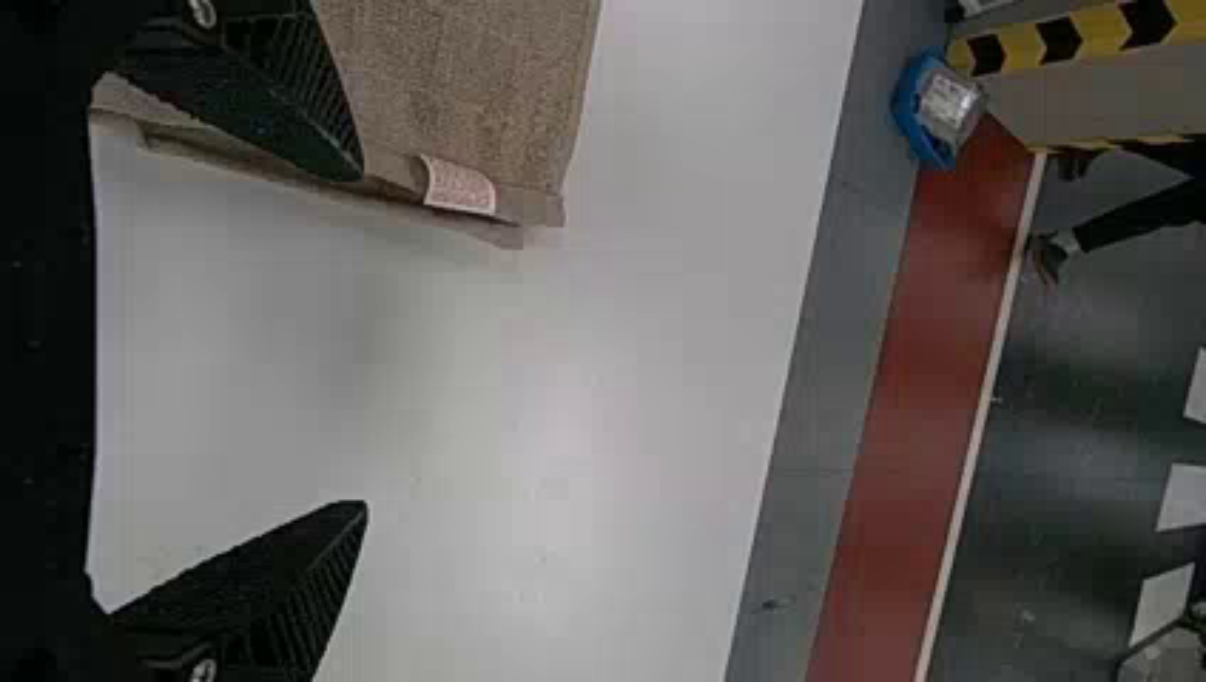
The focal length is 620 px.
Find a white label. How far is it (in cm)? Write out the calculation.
Pixel: (462, 191)
Opposite edges: (432, 181), (496, 194)
Apparent size = √((496 - 432)² + (194 - 181)²) = 65 px
True size ≈ 2.5 cm
Depth = focal length × true size / apparent size = 620 × 2.5 / 65 = 23.8 cm
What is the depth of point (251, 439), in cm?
21.8
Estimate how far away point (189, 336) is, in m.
0.20
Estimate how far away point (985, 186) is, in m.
2.25
